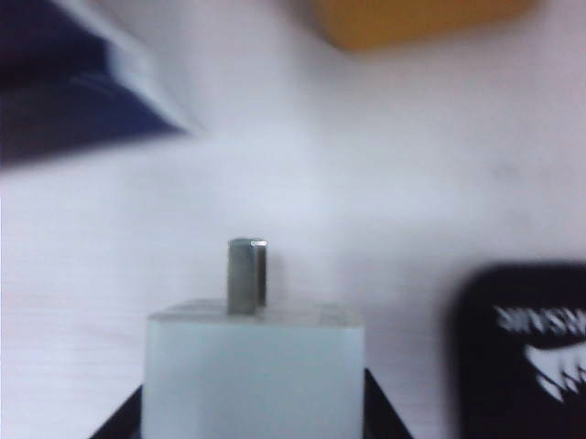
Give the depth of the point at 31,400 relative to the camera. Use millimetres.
145 millimetres or so.
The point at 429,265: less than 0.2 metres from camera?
Yes.
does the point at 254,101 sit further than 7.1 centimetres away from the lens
Yes.
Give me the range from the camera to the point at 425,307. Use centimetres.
The depth is 11.4 centimetres.
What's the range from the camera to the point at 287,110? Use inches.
Approximately 4.9 inches.
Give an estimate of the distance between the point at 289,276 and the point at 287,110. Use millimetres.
About 50 millimetres, straight-line.
